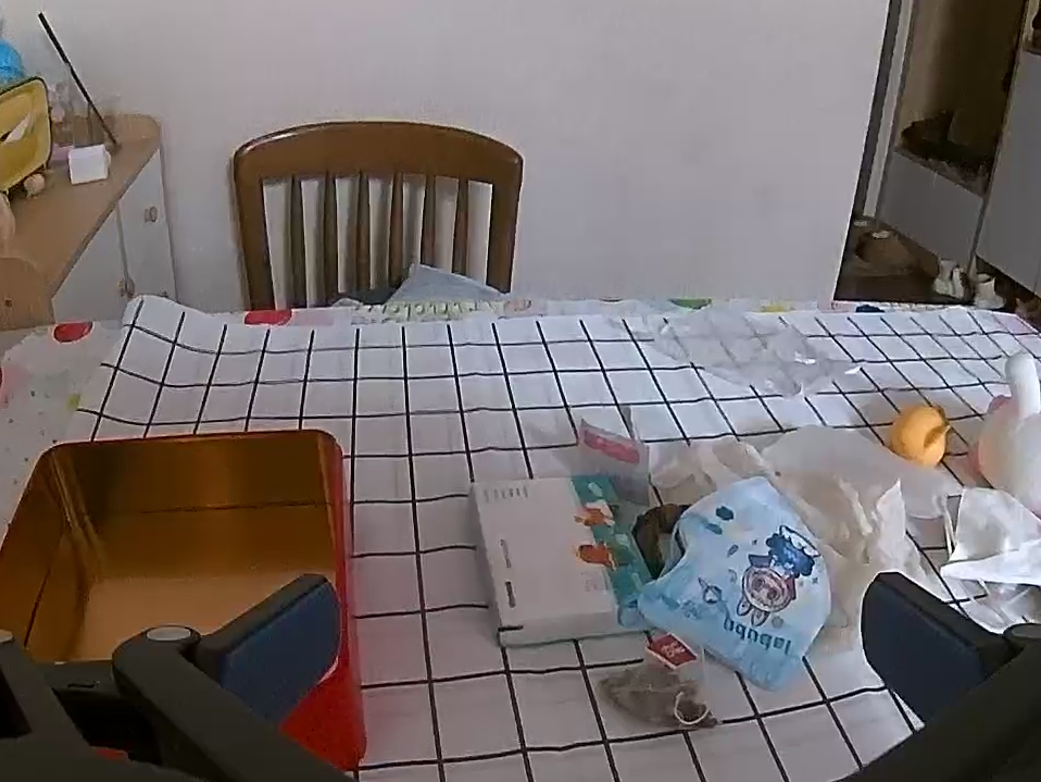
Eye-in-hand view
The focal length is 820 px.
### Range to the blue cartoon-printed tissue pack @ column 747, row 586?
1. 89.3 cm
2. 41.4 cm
2. 41.4 cm

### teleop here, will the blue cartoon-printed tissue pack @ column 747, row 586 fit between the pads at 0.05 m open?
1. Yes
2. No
2. No

